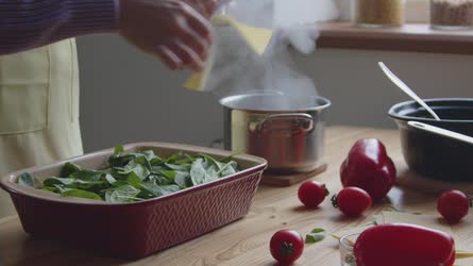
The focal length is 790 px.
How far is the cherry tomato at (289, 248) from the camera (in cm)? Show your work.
Endpoints: (285, 229), (285, 265)
True span ≈ 5.1 cm
Apparent span = 265 - 229 = 36 px
Distance = focal length · true span / apparent span = 790 · 5.1 / 36 = 111.9 cm
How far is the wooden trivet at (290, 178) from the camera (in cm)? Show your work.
Endpoints: (260, 181), (326, 170)
True span ≈ 13.4 cm
Apparent span = √((326 - 260)² + (181 - 170)²) = 67 px
Distance = focal length · true span / apparent span = 790 · 13.4 / 67 = 158.0 cm
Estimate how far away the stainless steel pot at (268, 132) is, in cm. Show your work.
Endpoints: (219, 104), (331, 104)
True span ≈ 22.2 cm
Apparent span = 331 - 219 = 112 px
Distance = focal length · true span / apparent span = 790 · 22.2 / 112 = 156.6 cm
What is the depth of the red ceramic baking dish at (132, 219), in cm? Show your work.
Endpoints: (21, 225), (266, 164)
True span ≈ 36.8 cm
Apparent span = √((266 - 21)² + (225 - 164)²) = 252 px
Distance = focal length · true span / apparent span = 790 · 36.8 / 252 = 115.4 cm
